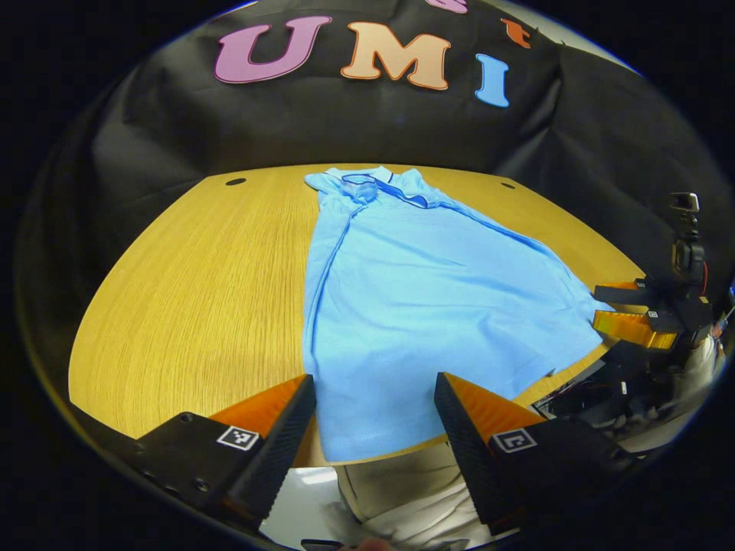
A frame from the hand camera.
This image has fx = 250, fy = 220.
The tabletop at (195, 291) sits 20.8 centimeters from the camera.
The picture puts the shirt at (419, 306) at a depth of 20.8 centimeters.
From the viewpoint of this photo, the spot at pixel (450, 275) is 24.4 centimeters away.
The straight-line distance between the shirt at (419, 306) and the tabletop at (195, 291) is 22.3 centimeters.
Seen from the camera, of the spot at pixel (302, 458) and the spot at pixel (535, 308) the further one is the spot at pixel (535, 308).
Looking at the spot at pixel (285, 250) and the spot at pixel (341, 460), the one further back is the spot at pixel (285, 250).
